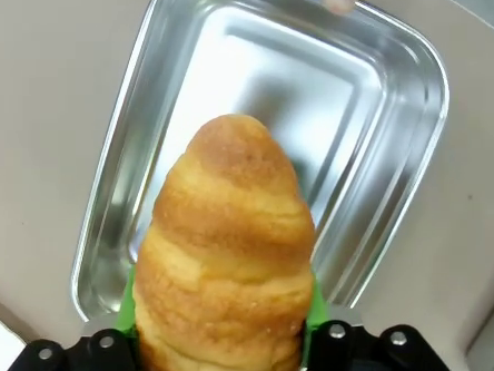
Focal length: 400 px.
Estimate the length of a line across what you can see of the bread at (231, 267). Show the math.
Actual span ≈ 5.0 cm
Edge pixels: (139, 252), (312, 281)
Span in the image = √((312 - 139)² + (281 - 252)²) = 175 px
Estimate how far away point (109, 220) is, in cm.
19.5
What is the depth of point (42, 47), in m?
0.21
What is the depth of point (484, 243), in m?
0.21
